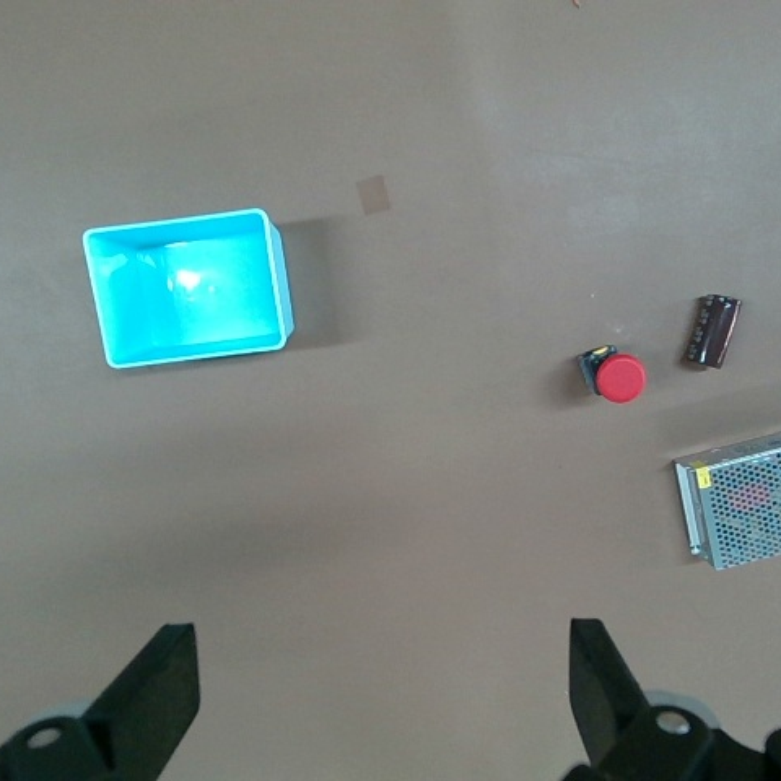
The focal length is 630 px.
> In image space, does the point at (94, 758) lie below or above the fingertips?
Below
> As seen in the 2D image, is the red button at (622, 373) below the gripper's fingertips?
No
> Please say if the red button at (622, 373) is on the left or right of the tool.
Right
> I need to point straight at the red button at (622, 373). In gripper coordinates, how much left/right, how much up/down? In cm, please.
Right by 16 centimetres, up by 5 centimetres
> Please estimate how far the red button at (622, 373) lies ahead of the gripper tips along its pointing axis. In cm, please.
34 centimetres
